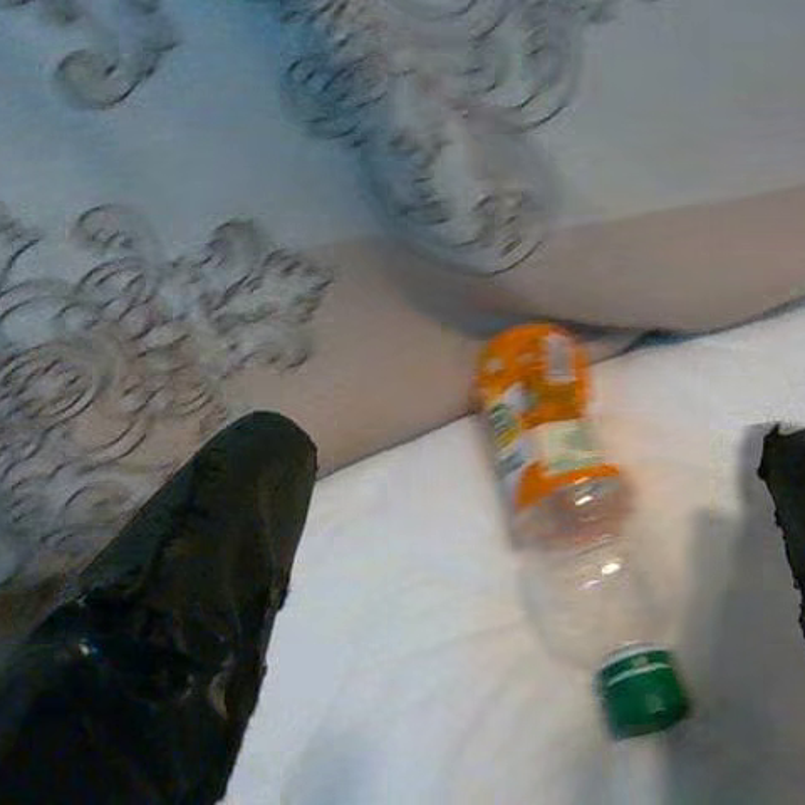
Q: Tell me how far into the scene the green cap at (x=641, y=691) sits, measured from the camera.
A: about 238 mm
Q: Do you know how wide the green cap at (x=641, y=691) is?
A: about 30 mm
